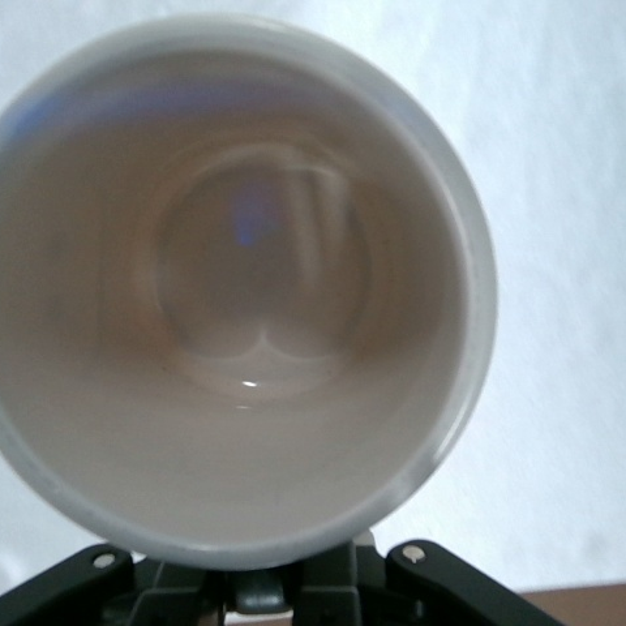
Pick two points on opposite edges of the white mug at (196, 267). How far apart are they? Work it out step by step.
Real size ≈ 10.1 cm
Edges: (22, 93), (417, 488)
Size in pixels = √((417 - 22)² + (488 - 93)²) = 559 px
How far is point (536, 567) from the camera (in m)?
0.307
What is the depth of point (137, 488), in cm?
10.0
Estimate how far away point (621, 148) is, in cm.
28.9
